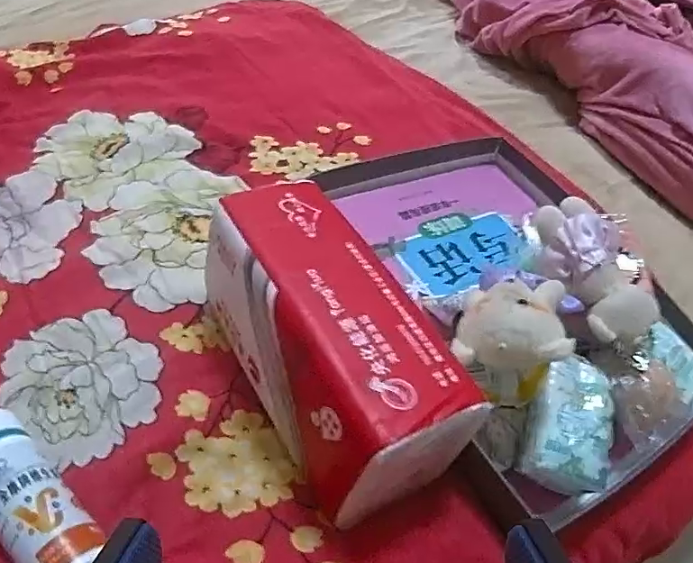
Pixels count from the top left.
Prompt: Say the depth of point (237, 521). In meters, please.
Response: Close to 0.267 m.

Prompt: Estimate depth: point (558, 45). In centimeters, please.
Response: It's roughly 62.3 cm from the lens.

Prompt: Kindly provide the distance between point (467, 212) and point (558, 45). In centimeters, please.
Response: Best guess: 33.7 cm.

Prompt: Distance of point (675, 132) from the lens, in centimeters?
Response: About 51.9 cm.

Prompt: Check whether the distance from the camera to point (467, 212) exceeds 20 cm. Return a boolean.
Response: true

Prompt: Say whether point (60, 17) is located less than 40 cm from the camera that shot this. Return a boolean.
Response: false

